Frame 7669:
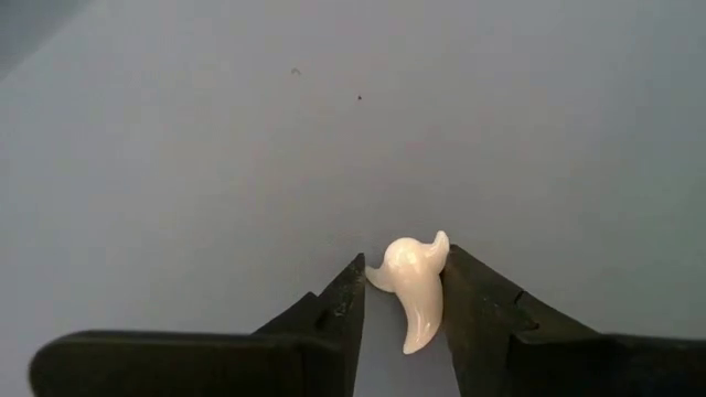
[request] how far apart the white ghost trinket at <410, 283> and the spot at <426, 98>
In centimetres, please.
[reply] Roughly 6 centimeters in a straight line.
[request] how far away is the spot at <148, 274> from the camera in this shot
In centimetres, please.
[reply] It's 10 centimeters away.
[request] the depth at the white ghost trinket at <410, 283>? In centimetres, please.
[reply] 9 centimeters from the camera.
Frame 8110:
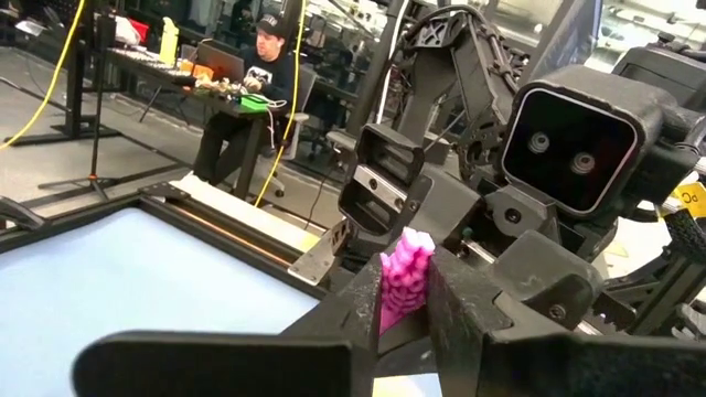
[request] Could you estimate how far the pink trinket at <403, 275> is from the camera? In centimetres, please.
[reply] Estimated at 10 centimeters.
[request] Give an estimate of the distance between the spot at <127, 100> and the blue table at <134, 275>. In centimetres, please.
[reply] 390 centimeters
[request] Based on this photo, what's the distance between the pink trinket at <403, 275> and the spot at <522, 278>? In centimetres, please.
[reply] Close to 5 centimeters.
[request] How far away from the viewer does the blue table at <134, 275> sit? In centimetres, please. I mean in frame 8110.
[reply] That's 46 centimeters.
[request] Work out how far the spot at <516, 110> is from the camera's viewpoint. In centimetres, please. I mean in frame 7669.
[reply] It's 11 centimeters away.
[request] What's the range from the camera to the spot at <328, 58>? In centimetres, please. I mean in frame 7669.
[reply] It's 12 centimeters away.
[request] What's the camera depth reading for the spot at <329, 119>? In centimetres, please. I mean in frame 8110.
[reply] Its depth is about 331 centimeters.
